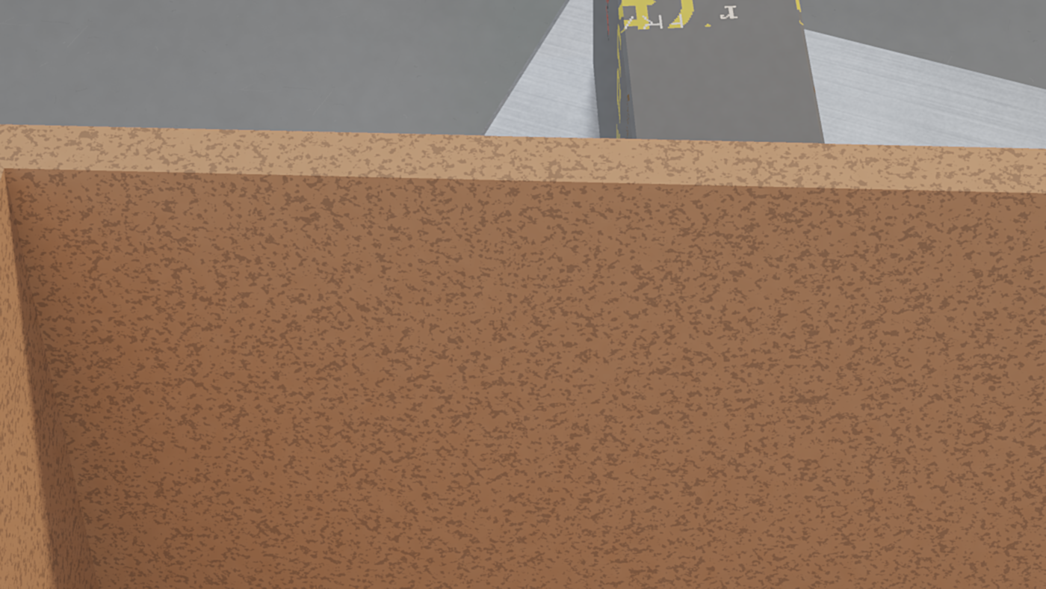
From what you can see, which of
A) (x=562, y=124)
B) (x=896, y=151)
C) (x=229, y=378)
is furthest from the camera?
(x=562, y=124)

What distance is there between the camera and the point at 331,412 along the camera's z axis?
16.44 inches

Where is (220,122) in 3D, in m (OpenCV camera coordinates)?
(-0.213, -0.121, 1.795)

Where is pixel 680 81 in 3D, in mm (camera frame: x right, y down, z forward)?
(31, -43, 511)

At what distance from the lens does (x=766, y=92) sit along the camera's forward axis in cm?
50.8

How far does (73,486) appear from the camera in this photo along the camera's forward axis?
43.3 cm

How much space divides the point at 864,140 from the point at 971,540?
0.216m

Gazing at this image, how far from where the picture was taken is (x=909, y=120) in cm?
63.7

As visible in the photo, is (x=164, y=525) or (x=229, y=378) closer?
(x=229, y=378)

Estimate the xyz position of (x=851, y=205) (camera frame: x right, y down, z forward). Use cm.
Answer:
(4.9, -1.3, 37.7)

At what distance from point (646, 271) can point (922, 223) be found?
1.67 inches

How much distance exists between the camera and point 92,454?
1.406 feet

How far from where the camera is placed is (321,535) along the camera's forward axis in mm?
441

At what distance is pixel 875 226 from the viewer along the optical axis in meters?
0.380

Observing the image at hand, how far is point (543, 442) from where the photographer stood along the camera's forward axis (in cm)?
42.0

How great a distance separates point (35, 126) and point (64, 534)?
7.7 cm

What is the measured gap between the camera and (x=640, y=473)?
1.392 feet

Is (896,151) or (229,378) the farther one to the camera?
(229,378)

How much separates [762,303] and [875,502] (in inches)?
2.03

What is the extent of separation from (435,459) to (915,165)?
0.098 m

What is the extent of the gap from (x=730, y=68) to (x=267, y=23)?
1.384m

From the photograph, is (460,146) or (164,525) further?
(164,525)

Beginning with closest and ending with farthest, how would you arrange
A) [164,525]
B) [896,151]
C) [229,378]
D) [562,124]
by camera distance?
1. [896,151]
2. [229,378]
3. [164,525]
4. [562,124]
